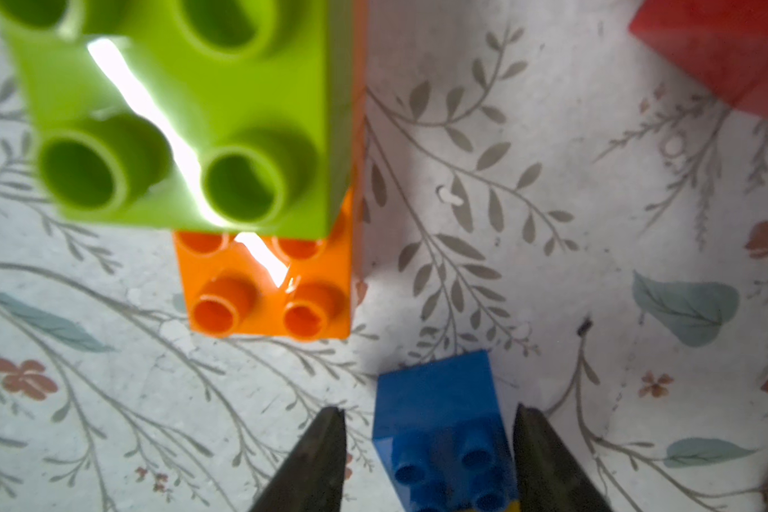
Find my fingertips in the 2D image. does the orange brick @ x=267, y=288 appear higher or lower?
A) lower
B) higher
B)
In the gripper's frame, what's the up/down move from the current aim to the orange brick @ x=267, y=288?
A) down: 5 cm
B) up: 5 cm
B)
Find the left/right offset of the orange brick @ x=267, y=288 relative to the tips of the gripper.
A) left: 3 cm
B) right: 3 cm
A)
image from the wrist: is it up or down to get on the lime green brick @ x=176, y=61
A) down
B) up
B)
